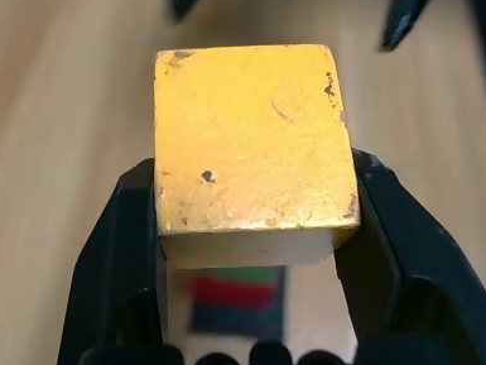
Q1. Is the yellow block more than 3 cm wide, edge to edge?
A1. Yes

